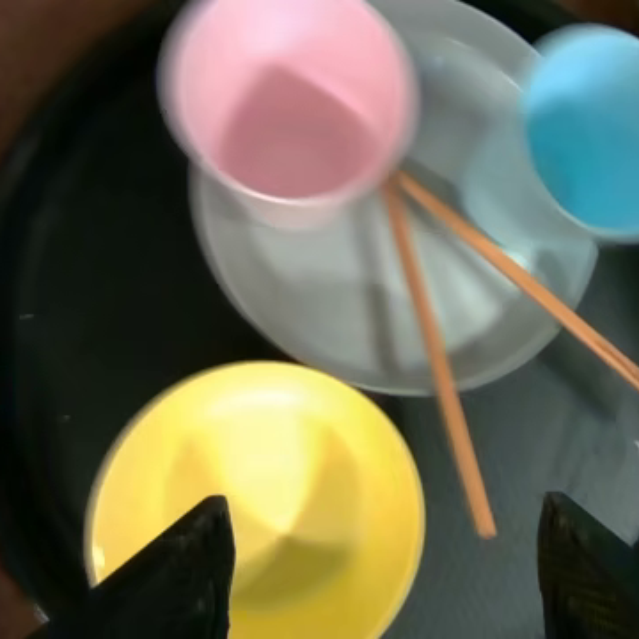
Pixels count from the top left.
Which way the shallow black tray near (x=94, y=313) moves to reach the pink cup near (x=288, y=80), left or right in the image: right.
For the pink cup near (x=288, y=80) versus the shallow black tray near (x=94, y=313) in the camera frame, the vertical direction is up.
